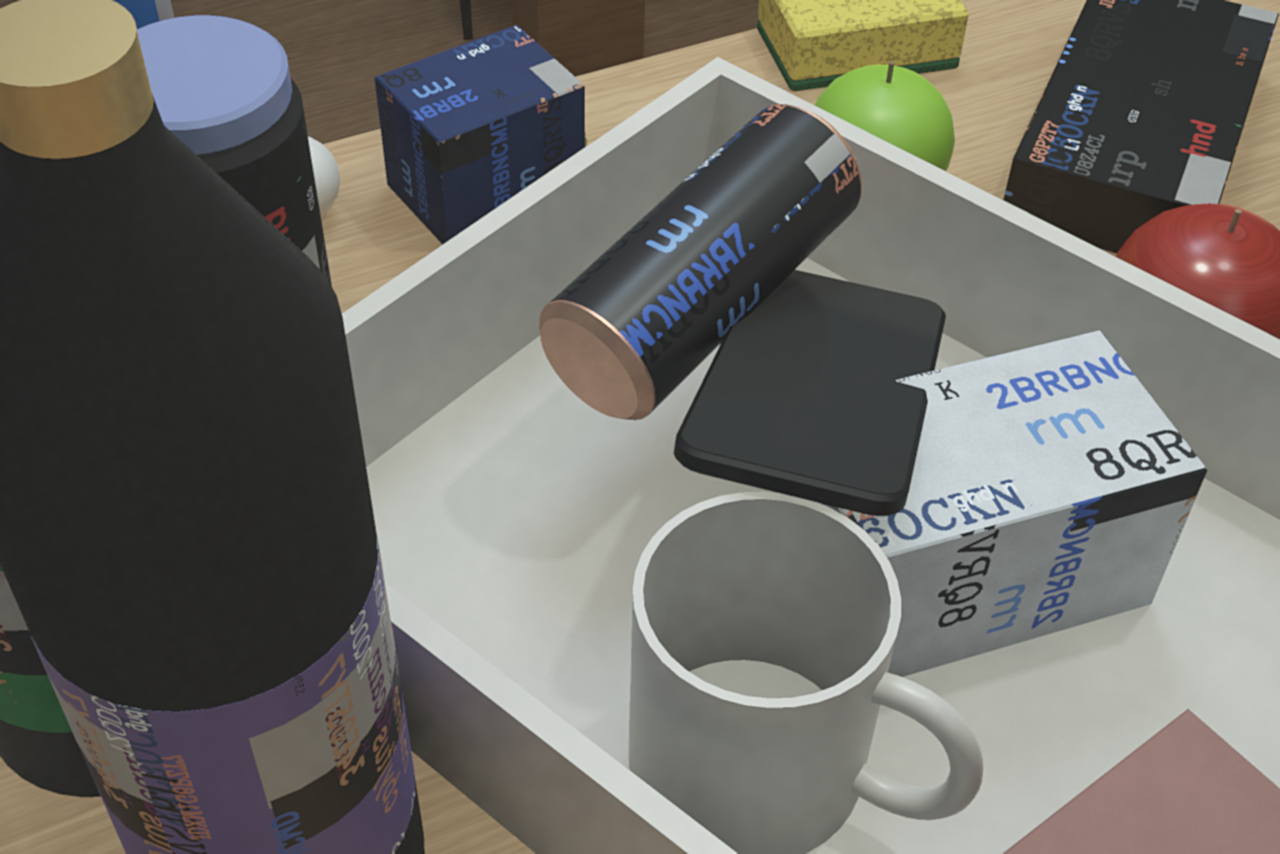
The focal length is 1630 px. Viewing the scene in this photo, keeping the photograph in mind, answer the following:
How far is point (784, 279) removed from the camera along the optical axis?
0.608 m

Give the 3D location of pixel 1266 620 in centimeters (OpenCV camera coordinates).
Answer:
(22.9, 7.1, 59.5)

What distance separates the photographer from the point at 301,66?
238.8cm

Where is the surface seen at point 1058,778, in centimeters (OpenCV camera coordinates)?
(14.1, 11.8, 54.9)

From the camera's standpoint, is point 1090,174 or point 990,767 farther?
point 1090,174

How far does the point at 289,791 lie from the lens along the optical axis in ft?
1.378

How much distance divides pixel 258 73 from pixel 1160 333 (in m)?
0.350

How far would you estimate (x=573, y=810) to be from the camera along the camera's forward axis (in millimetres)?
487

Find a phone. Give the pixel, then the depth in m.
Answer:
[818, 395], 0.551 m

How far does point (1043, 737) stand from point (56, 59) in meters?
0.400

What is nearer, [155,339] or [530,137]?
[155,339]

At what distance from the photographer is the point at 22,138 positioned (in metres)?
0.297

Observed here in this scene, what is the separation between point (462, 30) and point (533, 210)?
1.906 metres

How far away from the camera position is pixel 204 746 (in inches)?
15.53

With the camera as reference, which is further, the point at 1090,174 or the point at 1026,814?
the point at 1090,174

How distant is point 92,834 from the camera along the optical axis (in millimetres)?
531

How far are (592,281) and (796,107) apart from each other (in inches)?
4.44

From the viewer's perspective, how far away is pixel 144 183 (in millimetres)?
311
